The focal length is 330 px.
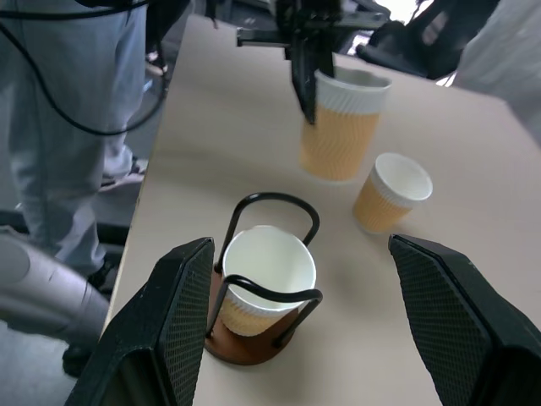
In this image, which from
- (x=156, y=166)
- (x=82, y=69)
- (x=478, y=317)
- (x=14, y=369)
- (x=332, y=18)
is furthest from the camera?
(x=14, y=369)

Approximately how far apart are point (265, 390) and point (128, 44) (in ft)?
2.306

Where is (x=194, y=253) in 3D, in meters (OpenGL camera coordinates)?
(-0.018, -0.013, -0.087)

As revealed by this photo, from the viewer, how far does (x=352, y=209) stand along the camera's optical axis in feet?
1.430

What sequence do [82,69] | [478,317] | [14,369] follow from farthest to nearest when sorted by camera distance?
[14,369] > [82,69] > [478,317]

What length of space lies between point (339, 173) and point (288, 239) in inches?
3.19

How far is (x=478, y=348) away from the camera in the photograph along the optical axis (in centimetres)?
6.3

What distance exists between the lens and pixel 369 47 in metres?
0.986

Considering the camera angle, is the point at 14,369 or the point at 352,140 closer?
the point at 352,140

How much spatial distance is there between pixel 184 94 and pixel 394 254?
0.468 m

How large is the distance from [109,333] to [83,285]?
47.3cm

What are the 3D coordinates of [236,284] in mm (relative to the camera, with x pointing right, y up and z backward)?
(-18, -50, -209)

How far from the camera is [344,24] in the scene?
252 mm

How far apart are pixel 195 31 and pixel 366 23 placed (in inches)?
18.26

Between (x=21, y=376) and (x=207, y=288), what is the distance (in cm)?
102.2

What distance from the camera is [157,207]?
0.370 m

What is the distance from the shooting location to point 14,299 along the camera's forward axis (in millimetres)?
382

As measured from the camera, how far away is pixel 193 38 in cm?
60.9

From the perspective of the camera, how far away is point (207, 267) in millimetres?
97

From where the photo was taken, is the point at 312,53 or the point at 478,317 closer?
the point at 478,317

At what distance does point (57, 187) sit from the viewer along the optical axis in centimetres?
72.5

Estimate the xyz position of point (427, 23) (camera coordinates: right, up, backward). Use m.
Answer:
(0.575, 0.643, -1.167)

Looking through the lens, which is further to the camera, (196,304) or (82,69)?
(82,69)
